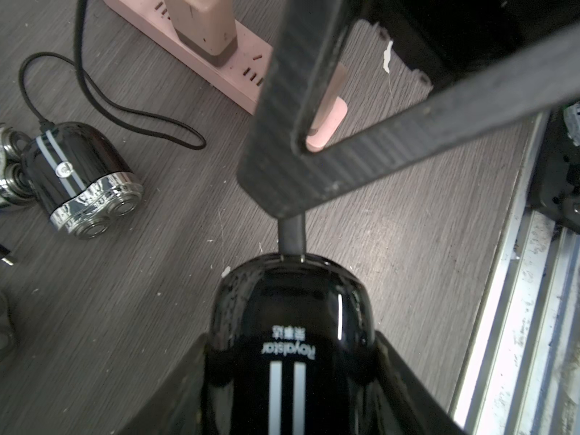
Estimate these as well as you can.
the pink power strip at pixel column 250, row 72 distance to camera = 18 centimetres
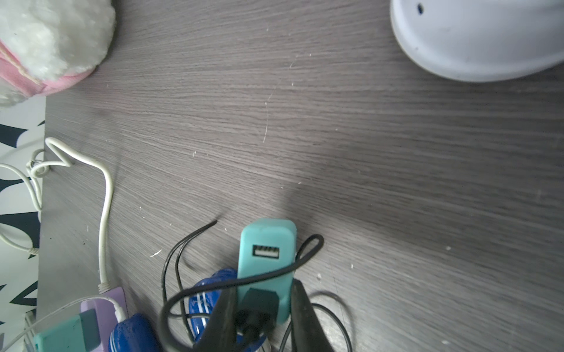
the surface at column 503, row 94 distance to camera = 9 centimetres
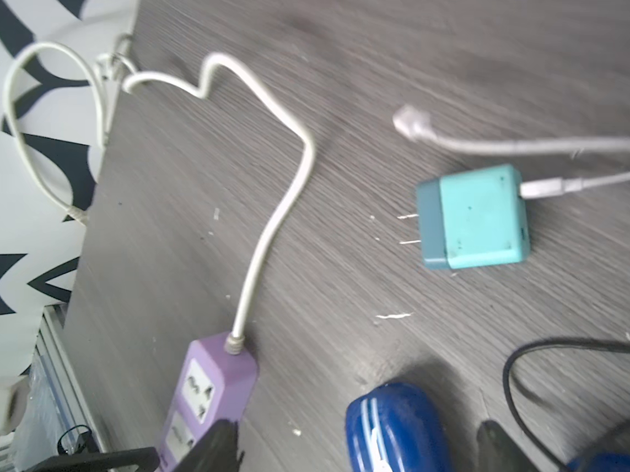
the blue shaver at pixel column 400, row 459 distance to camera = 18 centimetres
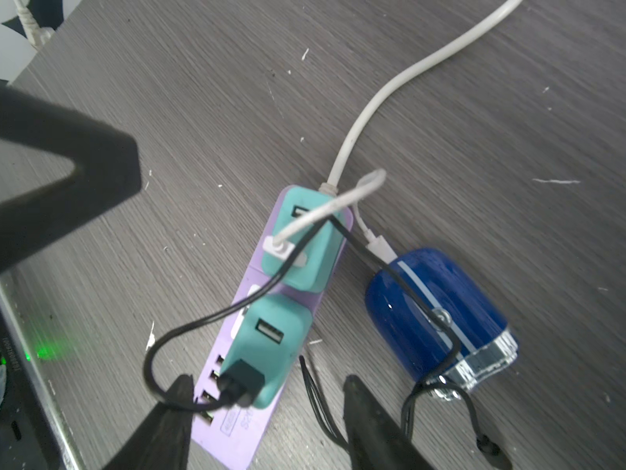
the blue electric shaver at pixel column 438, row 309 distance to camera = 14 centimetres
